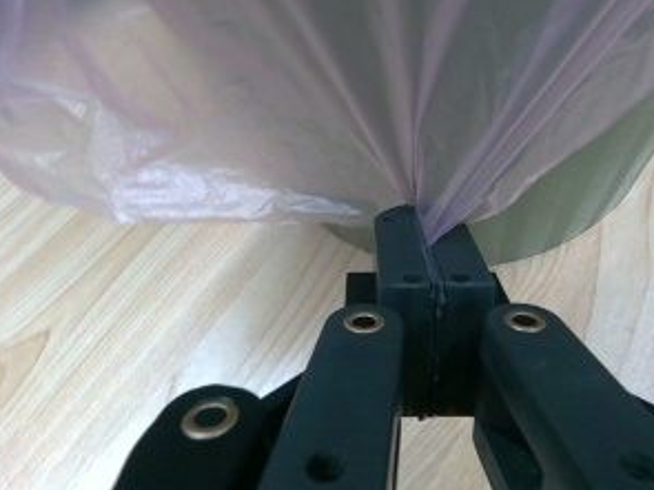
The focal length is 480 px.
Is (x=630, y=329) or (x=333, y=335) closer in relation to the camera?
(x=333, y=335)

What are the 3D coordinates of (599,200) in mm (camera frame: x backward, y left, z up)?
(-153, -92, 15)

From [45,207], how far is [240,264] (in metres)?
0.113

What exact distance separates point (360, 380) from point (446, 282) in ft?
0.094

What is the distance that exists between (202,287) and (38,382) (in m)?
0.070

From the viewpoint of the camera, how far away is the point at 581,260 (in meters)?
0.164

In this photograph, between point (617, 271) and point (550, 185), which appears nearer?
point (550, 185)

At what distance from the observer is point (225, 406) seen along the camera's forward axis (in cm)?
6.3

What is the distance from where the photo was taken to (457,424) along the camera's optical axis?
5.83 inches

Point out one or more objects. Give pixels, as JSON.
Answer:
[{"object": "translucent pink plastic bag", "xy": [307, 98]}]

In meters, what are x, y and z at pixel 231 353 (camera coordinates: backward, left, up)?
(-0.180, 0.034, -0.040)

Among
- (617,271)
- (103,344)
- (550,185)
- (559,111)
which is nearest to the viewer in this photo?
(559,111)

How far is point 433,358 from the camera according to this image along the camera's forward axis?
0.086m

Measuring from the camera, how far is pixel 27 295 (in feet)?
0.718

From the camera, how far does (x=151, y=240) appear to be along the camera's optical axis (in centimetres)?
21.8

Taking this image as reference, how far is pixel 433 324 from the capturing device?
8.4 cm

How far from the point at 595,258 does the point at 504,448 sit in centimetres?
11.8

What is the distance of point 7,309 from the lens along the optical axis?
0.218 m
